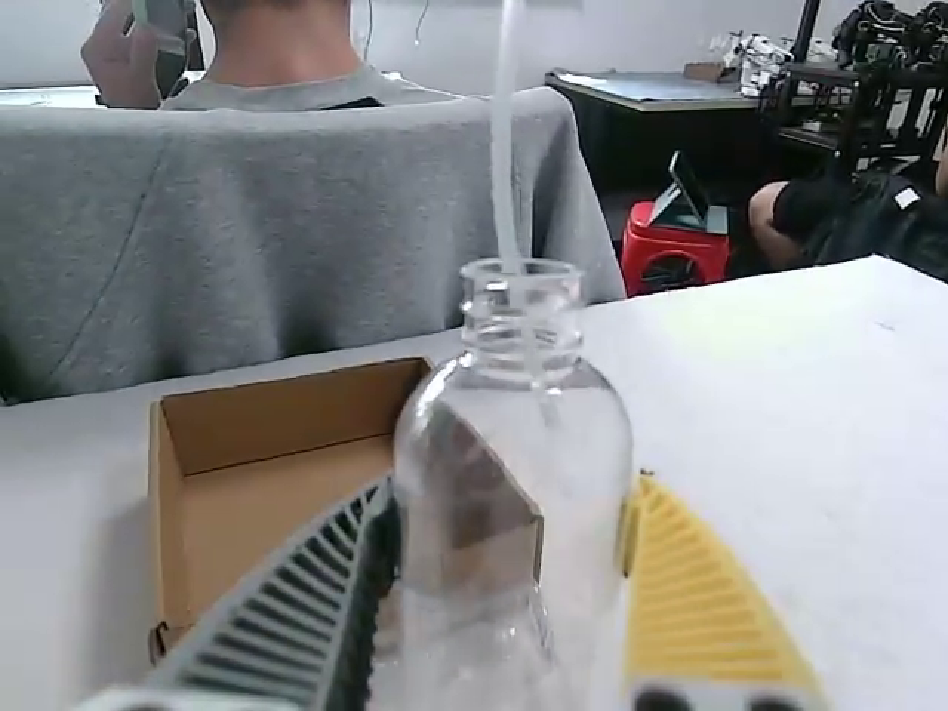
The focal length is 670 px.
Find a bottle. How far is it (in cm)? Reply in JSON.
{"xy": [519, 415], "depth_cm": 10.6}
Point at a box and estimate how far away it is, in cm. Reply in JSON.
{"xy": [248, 459], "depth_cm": 40.7}
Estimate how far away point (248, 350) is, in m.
0.50
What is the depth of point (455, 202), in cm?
50.5
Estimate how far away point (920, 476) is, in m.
0.39
